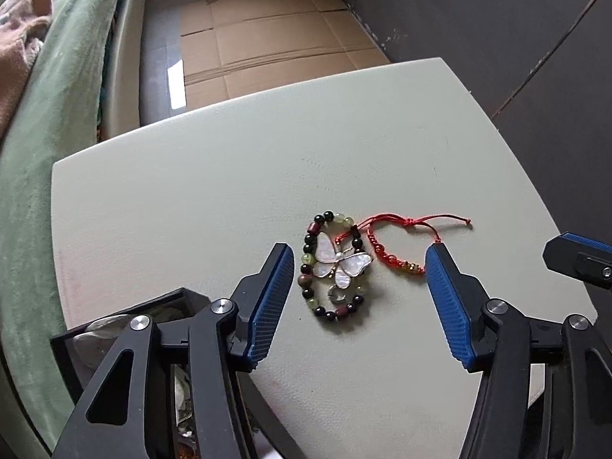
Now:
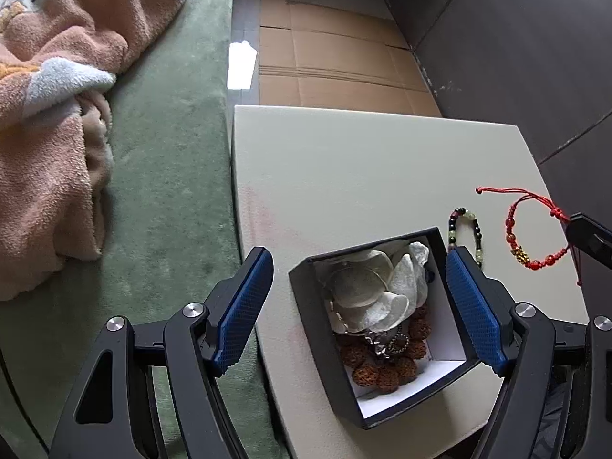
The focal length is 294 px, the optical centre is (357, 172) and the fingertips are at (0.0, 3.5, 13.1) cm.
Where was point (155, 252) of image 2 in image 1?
[19, 325]
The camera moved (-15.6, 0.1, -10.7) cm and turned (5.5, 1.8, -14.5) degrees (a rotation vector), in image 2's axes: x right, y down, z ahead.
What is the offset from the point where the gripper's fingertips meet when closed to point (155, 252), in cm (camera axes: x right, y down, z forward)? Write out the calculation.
In image 1: (19, 325)
Lens distortion: too large to triangulate
Depth by eye ≈ 17.1 cm
Right of the camera ≈ -14.7 cm
Down from the camera ≈ 5.8 cm
From the fingertips = (right, down, depth) − fingertips = (-14.7, 5.8, 17.1) − (0.0, 3.5, 13.1) = (-14.7, 2.3, 4.0) cm
Is that point where the fingertips would close? no
